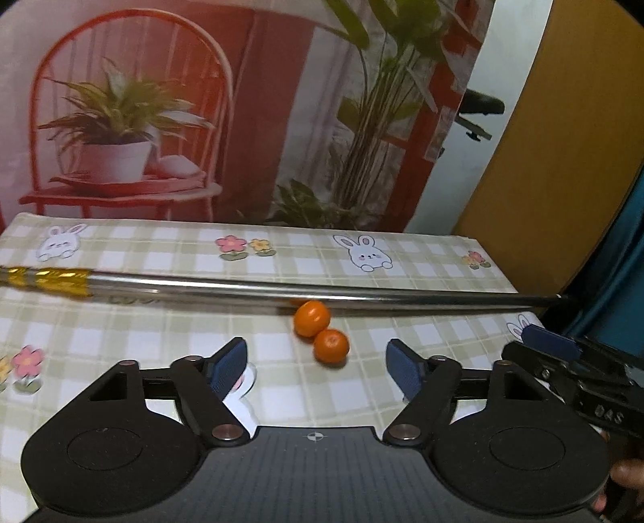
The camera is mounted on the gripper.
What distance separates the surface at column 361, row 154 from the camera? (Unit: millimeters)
The depth is 623 mm.
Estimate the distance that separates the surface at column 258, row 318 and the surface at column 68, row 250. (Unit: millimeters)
They're about 279 mm apart.
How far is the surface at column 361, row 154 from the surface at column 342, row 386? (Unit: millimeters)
Looks like 503 mm.
